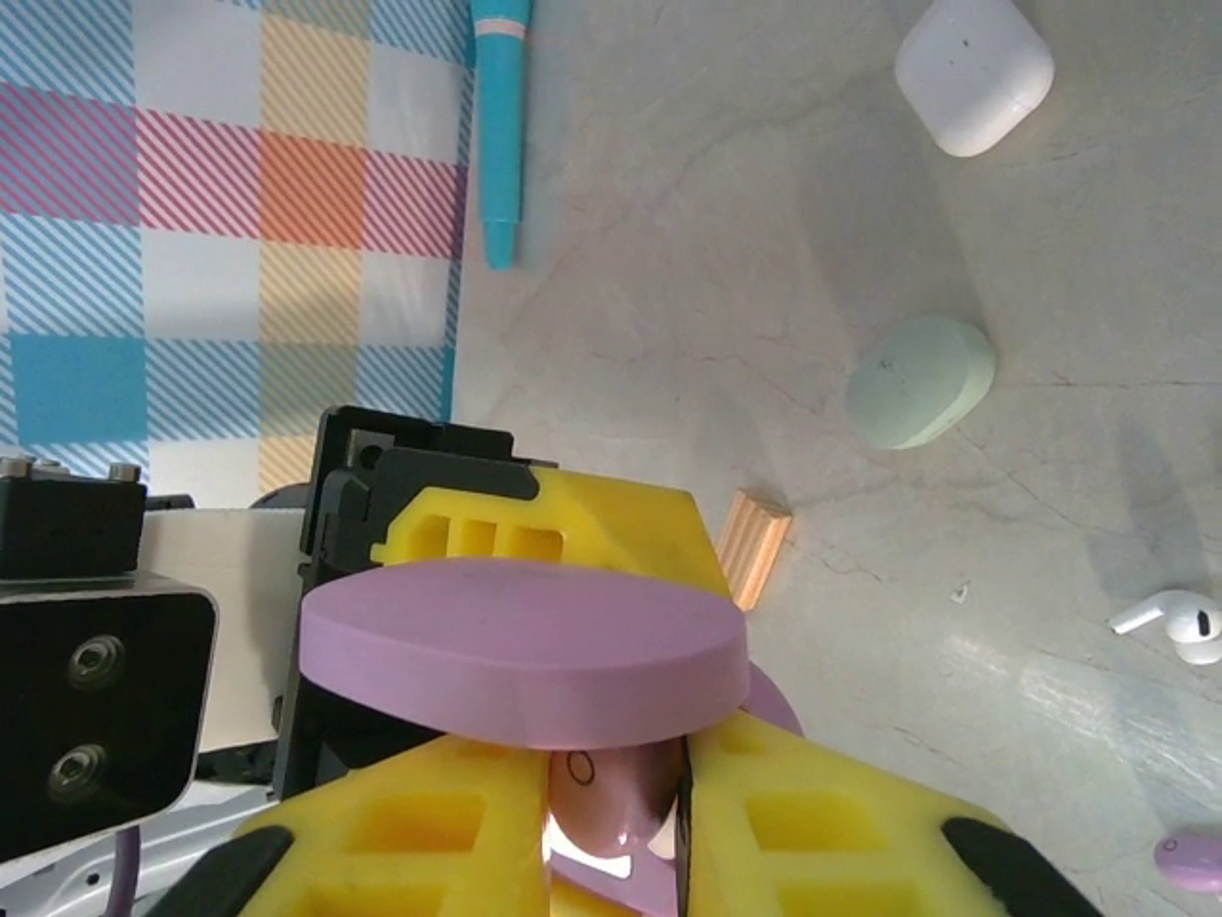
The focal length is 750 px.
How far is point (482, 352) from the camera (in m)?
0.655
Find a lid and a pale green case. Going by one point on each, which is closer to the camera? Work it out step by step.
Lid: pixel (514, 652), depth ≈ 7.2 cm
Pale green case: pixel (921, 384), depth ≈ 28.5 cm
Compare the depths: 7.2 < 28.5
Answer: lid
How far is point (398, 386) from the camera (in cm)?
73.8
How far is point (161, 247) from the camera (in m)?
0.595
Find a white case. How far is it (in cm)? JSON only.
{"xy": [972, 67], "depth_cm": 26.7}
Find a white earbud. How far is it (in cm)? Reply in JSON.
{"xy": [1173, 621], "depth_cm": 23.2}
